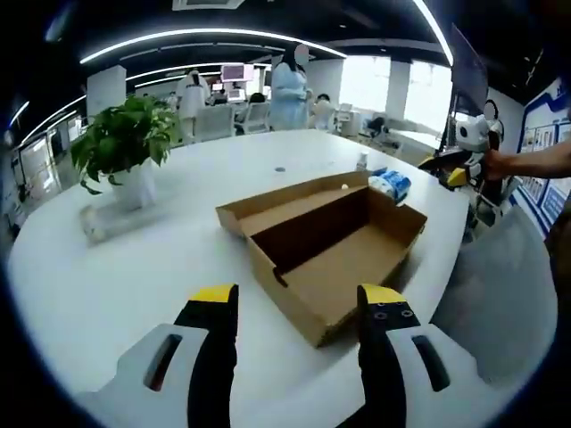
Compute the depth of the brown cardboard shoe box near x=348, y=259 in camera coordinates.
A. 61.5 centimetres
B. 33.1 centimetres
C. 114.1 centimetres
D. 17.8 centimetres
B

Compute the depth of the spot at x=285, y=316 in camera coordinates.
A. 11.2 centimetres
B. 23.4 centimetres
B

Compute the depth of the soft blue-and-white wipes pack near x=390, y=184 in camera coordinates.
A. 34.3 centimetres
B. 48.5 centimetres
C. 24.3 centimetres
B

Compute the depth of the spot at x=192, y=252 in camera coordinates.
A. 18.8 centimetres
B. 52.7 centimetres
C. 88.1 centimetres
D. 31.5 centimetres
D

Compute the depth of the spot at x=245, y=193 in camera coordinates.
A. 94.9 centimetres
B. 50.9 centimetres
B

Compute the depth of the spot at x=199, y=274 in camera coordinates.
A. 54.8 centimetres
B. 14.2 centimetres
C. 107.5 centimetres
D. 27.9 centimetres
D

